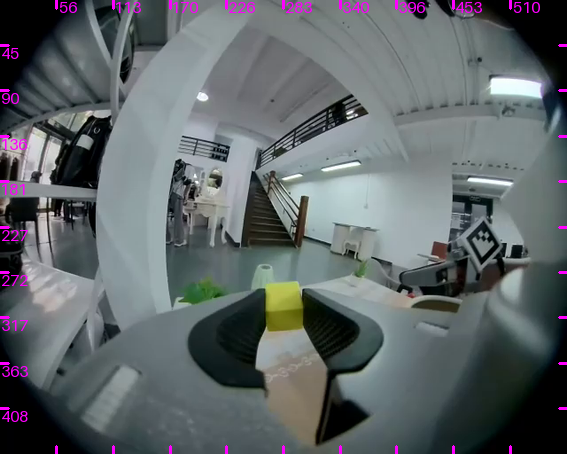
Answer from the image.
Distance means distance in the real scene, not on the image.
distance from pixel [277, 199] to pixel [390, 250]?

361 cm.

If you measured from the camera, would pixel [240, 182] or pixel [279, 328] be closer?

Pixel [279, 328].

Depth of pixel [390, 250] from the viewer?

245 cm.

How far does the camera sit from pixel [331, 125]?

284 cm.

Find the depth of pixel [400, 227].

231 cm.

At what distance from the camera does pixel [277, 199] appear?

457 cm.

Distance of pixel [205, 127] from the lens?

455 cm.

